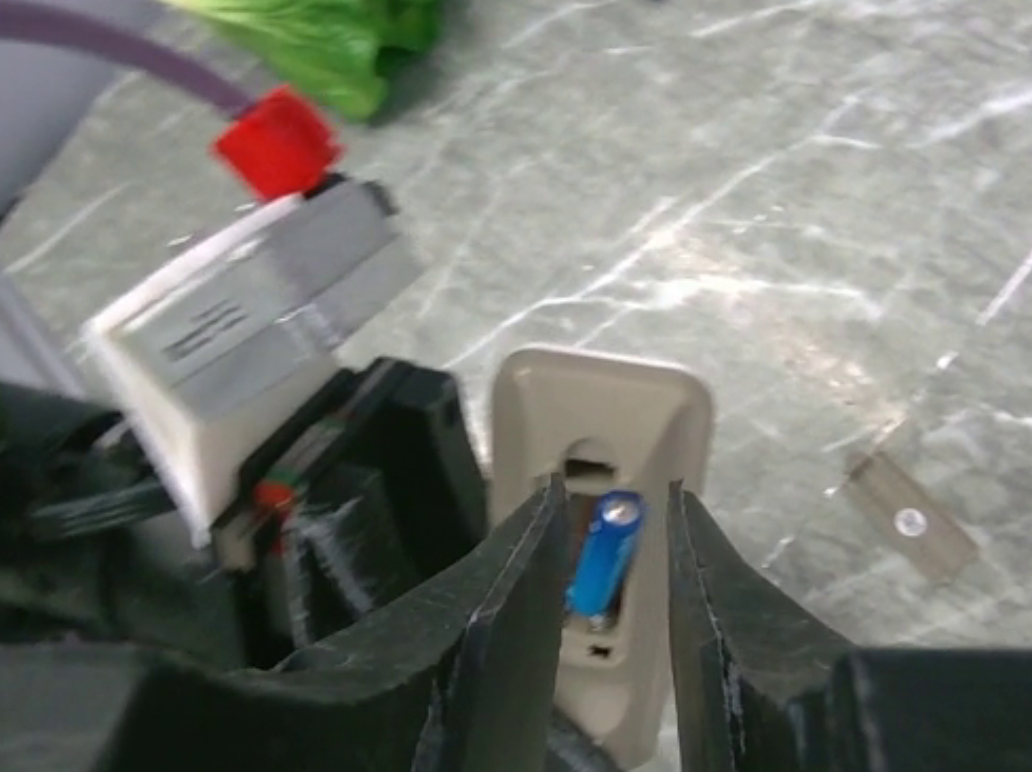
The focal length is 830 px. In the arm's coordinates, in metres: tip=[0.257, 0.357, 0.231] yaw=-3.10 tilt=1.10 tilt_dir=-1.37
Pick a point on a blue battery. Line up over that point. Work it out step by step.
Blue battery: at (619, 513)
Going straight down, the gripper lands at: (793, 546)
Gap right in the image ≈ -0.009 m
Gap up in the image ≈ 0.001 m
Image right, in the arm's axes = (cos(yaw), sin(yaw)) = (cos(-3.10), sin(-3.10)) = (-0.999, -0.042)
Image up, in the arm's axes = (-sin(yaw), cos(yaw)) = (0.042, -0.999)
Move = gap right × image right + gap up × image up = -0.009 × (-0.999, -0.042) + 0.001 × (0.042, -0.999) = (0.009, -0.001) m
New position = tip + move = (0.257, 0.357) + (0.009, -0.001) = (0.266, 0.356) m
Distance to move = √(0.009² + (-0.001)²) = 0.009 m
Lined up already (within 0.02 m)? 0.009 < 0.02, so yes
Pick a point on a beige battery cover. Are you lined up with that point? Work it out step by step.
Beige battery cover: at (606, 420)
Going straight down, the gripper lands at: (793, 546)
Gap right in the image ≈ -0.008 m
Gap up in the image ≈ 0.019 m
Image right, in the arm's axes = (cos(yaw), sin(yaw)) = (cos(-3.10), sin(-3.10)) = (-0.999, -0.042)
Image up, in the arm's axes = (-sin(yaw), cos(yaw)) = (0.042, -0.999)
Move = gap right × image right + gap up × image up = -0.008 × (-0.999, -0.042) + 0.019 × (0.042, -0.999) = (0.009, -0.019) m
New position = tip + move = (0.257, 0.357) + (0.009, -0.019) = (0.266, 0.338) m
Distance to move = √(0.009² + (-0.019)²) = 0.021 m
Lined up (within 0.02 m)? 0.021 ≥ 0.02, so no
